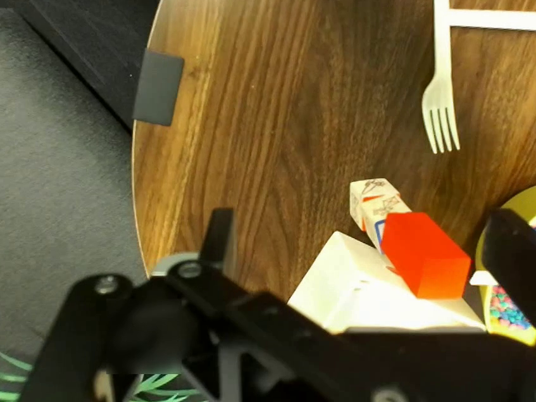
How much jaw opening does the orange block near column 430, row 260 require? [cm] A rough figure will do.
roughly 4 cm

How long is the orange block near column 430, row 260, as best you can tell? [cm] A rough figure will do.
roughly 7 cm

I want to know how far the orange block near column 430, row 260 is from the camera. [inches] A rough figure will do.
roughly 10 in

